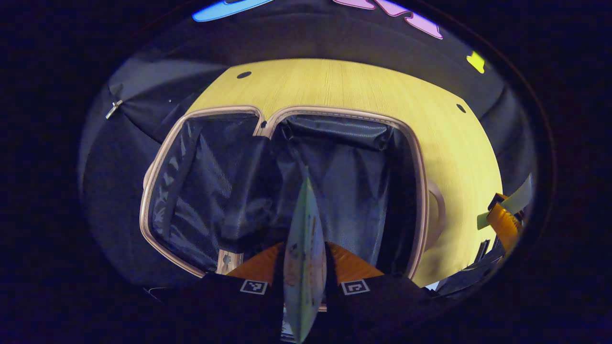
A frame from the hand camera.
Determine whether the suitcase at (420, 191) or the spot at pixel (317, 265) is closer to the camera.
The spot at pixel (317, 265).
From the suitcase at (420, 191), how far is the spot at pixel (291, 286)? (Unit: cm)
18.8 cm.
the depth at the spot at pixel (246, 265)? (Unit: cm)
8.1 cm.
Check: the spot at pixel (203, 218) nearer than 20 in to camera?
Yes.
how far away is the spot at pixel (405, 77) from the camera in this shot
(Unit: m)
0.385 m.
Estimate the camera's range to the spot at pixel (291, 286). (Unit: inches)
2.6 in.
